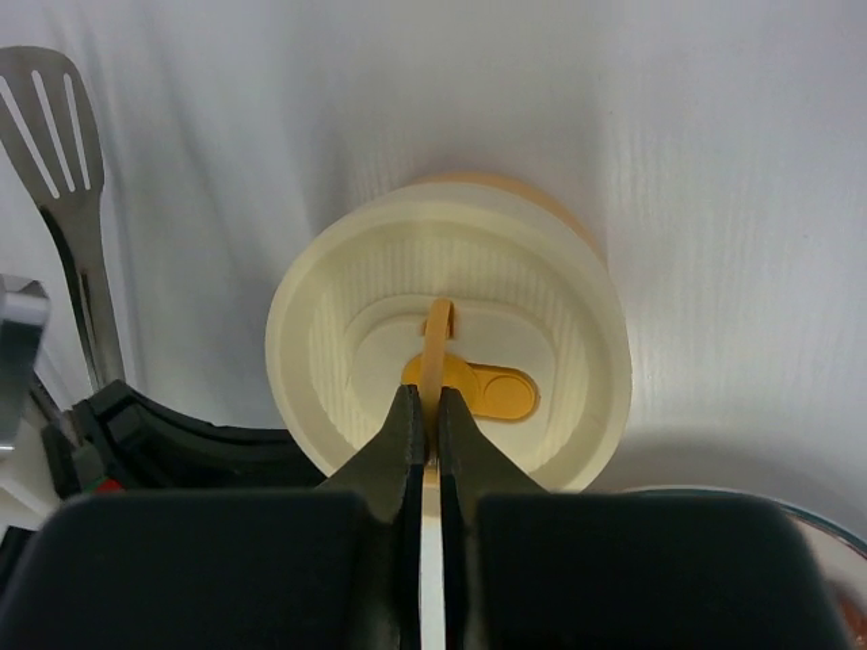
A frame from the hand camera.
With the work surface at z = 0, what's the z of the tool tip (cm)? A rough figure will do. 8 cm
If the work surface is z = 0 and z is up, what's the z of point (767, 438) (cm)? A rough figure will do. 0 cm
